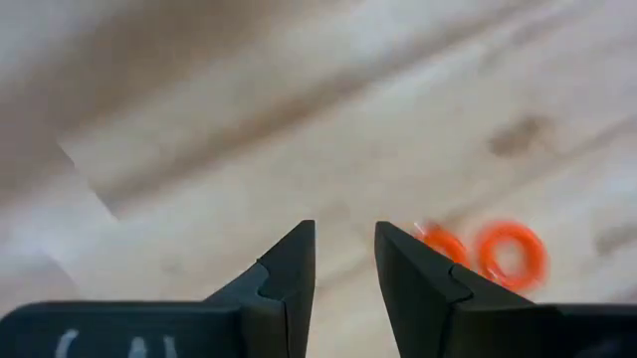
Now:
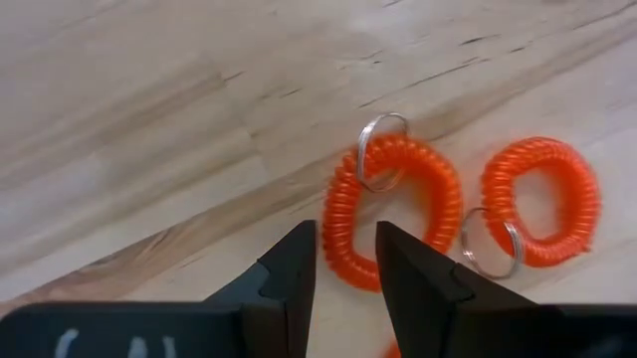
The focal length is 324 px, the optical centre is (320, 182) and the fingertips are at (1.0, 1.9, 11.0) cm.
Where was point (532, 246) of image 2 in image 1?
[507, 281]
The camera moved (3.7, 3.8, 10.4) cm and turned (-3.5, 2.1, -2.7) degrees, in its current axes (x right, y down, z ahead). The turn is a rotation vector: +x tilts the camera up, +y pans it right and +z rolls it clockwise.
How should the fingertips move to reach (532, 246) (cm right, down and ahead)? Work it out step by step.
In image 1: (507, 281)
Lens distortion: small
Without the rotation = (507, 281) rotated by (3.5, -2.1, 2.7) degrees = (484, 266)
Parallax in x = 484 - 532 = -48 px
Pixels from centre = 484 - 320 = 164 px
Depth = (focal length · move right - pixels from centre · move ahead) / parallax = (324 · 3.7 - 164 · 10.4) / (-48) = (1198.8 - 1705.6) / (-48) = -506.8 / (-48) = 10.6 cm
Right of the camera = (x - centre x) · depth / focal length = (532 - 320) · 10.6 / 324 = 6.9 cm
Down from the camera = (y - centre y) · depth / focal length = (246 - 182) · 10.6 / 324 = 2.1 cm
From the fingertips = (right, down, depth) - fingertips = (6.9, 2.1, 10.6) - (1.0, 1.9, 11.0) = (5.9, 0.2, -0.4) cm
Would the fingertips close on that exact spot? no
